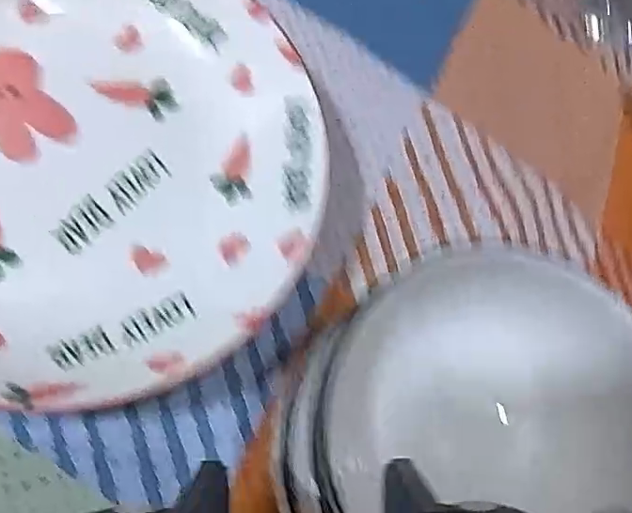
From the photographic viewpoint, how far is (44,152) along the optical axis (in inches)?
9.71

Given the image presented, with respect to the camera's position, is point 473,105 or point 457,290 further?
point 473,105

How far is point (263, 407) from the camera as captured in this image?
0.27m

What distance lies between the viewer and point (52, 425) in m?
0.23

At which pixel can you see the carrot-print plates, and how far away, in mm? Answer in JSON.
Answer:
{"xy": [55, 156], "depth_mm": 248}

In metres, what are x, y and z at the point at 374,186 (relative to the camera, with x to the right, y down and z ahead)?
(0.027, -0.032, 0.322)

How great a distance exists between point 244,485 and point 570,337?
132 millimetres

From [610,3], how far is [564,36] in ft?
0.14

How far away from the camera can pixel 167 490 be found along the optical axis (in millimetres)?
241

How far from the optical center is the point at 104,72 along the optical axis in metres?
0.27

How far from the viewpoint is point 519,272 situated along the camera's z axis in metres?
0.19

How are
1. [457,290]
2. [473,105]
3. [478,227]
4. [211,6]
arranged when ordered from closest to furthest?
1. [457,290]
2. [211,6]
3. [478,227]
4. [473,105]

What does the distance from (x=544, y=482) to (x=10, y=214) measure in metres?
0.20

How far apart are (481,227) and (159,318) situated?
0.563 ft

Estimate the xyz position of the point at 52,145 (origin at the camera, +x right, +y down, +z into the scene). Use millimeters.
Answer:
(-98, -43, 249)

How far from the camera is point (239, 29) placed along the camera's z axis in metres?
0.28

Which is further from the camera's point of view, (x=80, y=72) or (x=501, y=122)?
(x=501, y=122)

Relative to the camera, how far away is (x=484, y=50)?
38.5 centimetres
